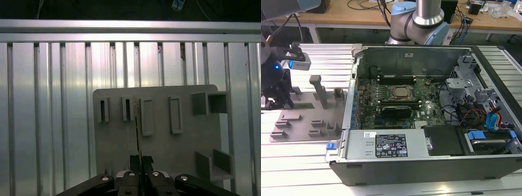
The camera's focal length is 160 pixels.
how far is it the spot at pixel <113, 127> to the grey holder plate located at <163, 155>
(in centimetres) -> 9.1 centimeters or so.
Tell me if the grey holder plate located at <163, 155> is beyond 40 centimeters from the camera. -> no
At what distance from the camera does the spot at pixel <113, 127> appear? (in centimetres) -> It's roughly 25.2 centimeters from the lens.
